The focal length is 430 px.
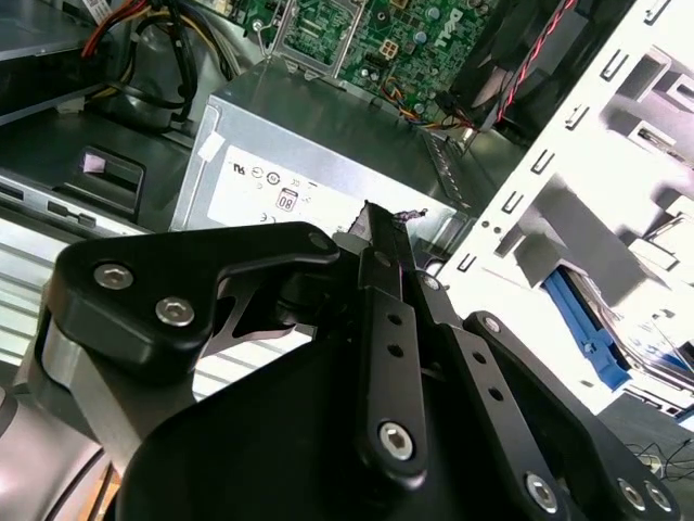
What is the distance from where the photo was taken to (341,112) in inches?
10.74

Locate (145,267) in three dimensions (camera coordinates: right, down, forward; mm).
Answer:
(-37, 2, 79)

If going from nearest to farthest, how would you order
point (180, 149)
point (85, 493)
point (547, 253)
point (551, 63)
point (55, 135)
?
point (551, 63), point (55, 135), point (180, 149), point (547, 253), point (85, 493)

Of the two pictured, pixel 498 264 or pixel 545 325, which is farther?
pixel 545 325

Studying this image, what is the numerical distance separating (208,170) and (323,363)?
15.6 cm

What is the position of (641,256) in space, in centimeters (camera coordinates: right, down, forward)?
(27.2, -0.1, 39.1)

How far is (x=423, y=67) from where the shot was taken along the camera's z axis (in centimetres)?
31.1

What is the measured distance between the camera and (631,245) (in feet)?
1.260

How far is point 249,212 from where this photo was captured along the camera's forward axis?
8.78 inches

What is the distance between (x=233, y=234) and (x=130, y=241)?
23mm

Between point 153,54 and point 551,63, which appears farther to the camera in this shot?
point 153,54

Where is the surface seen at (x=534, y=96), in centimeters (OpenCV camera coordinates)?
(8.4, -7.3, 19.1)

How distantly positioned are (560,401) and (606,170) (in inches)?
13.18

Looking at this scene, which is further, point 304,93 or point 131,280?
point 304,93

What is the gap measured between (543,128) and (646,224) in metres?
0.275

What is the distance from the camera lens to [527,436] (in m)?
0.074

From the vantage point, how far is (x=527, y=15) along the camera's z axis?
202mm

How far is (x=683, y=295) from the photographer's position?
433mm

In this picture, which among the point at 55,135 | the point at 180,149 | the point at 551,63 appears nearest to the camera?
the point at 551,63

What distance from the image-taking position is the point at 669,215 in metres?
0.376

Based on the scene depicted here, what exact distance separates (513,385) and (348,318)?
0.043 metres

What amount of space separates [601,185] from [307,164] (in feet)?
0.939

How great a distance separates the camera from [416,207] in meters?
0.218
